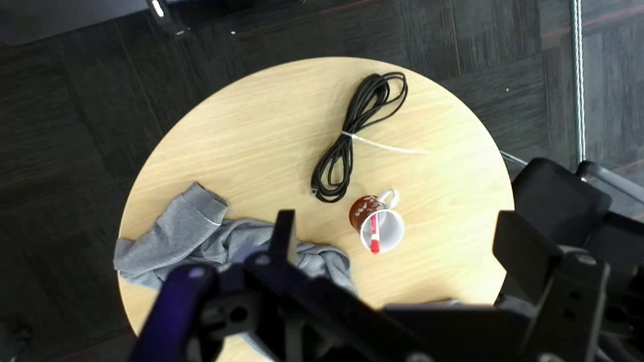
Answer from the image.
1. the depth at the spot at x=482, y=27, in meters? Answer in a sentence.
From the lens, the spot at x=482, y=27 is about 1.485 meters away.
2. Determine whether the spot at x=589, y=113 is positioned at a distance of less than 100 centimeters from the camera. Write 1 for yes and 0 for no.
0
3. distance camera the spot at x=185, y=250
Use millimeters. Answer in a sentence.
The distance between the lens and the spot at x=185, y=250 is 708 millimeters.
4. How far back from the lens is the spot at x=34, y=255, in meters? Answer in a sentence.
From the lens, the spot at x=34, y=255 is about 1.402 meters away.
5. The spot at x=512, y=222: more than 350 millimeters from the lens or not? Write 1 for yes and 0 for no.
0
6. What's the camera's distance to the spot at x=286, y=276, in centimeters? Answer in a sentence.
Along the camera's viewing axis, the spot at x=286, y=276 is 10.6 centimeters out.
